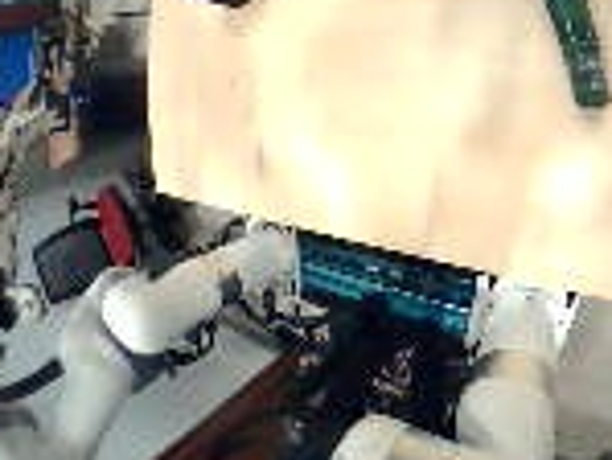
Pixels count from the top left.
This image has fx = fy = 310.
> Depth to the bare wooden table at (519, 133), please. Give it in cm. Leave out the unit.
25.5
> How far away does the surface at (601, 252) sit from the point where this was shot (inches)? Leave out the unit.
8.9
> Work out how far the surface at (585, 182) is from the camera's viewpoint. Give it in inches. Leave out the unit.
8.8
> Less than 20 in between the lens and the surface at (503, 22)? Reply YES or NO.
YES
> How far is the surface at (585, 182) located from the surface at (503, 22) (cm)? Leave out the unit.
18.5
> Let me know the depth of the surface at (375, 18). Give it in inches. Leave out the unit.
12.5
